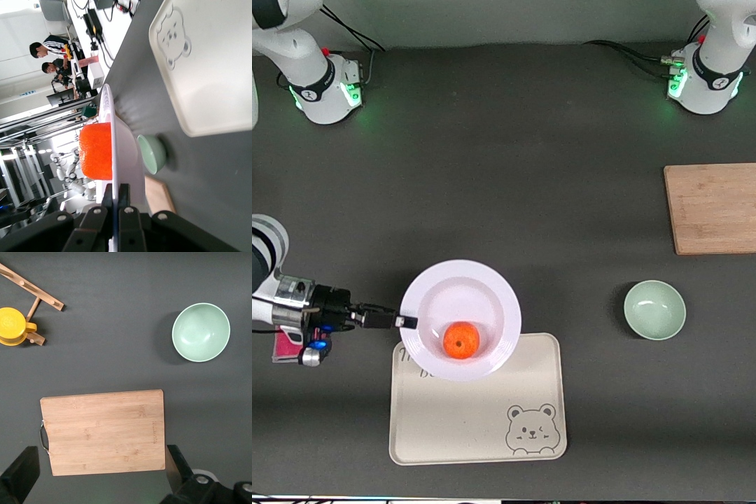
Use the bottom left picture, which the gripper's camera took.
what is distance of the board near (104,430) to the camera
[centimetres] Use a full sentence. The camera sees the board near (104,430) at a depth of 60.1 centimetres.
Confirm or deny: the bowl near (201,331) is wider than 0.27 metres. No.
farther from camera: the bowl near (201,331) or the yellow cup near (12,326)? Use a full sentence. From the camera's viewpoint, the farther of the bowl near (201,331) and the yellow cup near (12,326) is the bowl.
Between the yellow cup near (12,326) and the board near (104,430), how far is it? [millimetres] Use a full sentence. Measured point to point, the board near (104,430) and the yellow cup near (12,326) are 347 millimetres apart.
